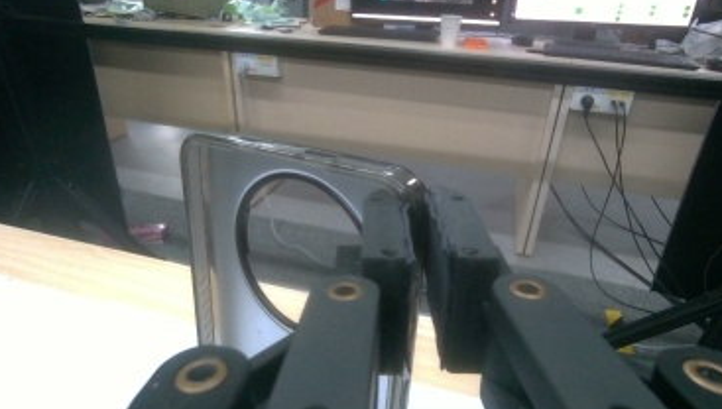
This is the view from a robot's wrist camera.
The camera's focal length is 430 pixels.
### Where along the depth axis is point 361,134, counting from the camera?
Approximately 163.2 centimeters.

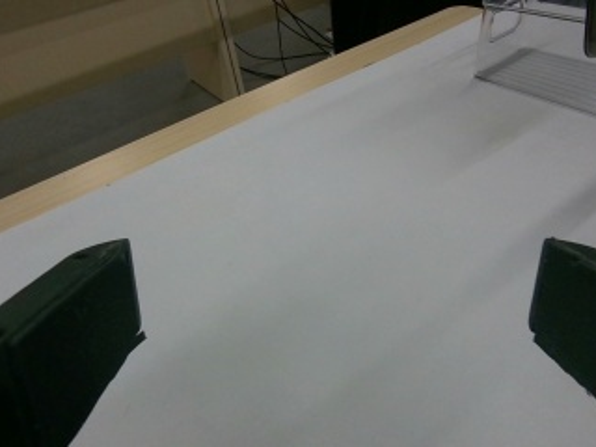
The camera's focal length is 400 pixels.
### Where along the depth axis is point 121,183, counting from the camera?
Approximately 36.8 centimeters.

